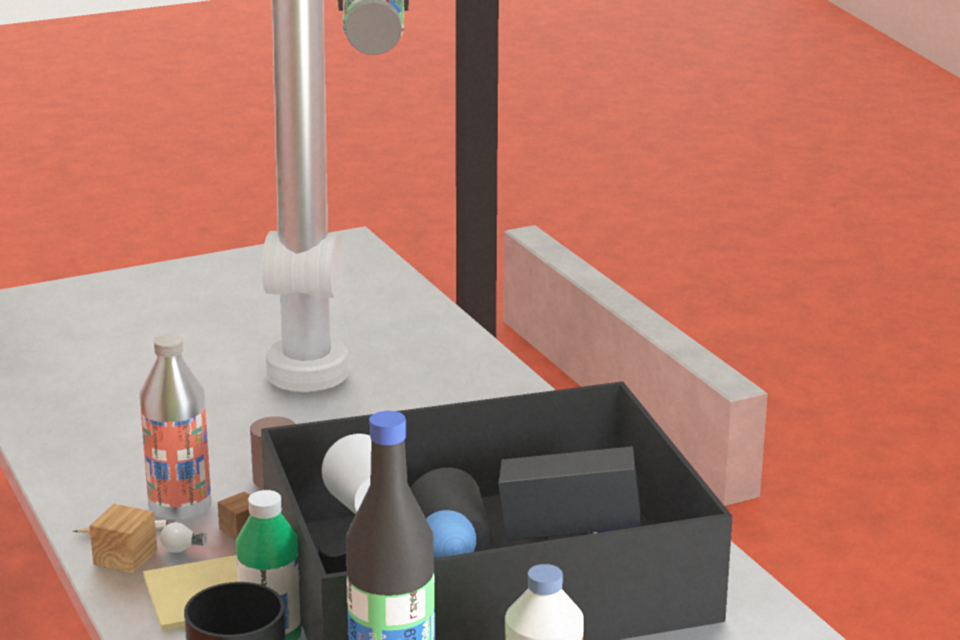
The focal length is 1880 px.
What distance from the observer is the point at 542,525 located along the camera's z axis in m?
1.869

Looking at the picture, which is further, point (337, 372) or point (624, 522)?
point (337, 372)

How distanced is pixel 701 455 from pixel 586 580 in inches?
61.89

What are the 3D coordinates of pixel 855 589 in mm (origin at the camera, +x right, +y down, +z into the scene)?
(608, 436, 3050)

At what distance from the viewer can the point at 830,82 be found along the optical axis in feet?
18.143

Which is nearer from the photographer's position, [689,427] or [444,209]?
[689,427]

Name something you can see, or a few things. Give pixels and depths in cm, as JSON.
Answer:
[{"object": "bottle", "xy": [544, 609], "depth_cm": 164.1}, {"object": "bulb", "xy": [180, 538], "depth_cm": 194.4}]

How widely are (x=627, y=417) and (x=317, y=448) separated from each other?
13.28 inches

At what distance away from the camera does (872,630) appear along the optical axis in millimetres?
2944

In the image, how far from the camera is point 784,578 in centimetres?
307.9

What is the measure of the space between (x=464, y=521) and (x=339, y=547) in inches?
6.65

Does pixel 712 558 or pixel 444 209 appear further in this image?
pixel 444 209

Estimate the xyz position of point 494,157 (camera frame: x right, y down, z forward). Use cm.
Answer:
(2.7, -30.8, 357.0)

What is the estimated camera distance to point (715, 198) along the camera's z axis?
466.0cm

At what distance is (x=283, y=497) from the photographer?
1857mm

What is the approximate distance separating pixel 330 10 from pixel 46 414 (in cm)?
414.8

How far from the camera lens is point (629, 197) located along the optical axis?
466.4 centimetres

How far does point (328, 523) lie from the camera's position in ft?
6.591
